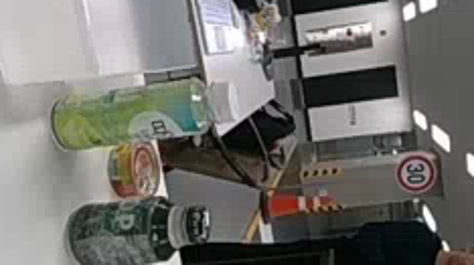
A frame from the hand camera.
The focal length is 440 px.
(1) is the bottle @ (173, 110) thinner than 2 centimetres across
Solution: no
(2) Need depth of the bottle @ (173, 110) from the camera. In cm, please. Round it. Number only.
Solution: 42
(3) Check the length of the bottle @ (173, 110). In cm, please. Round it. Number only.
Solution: 18
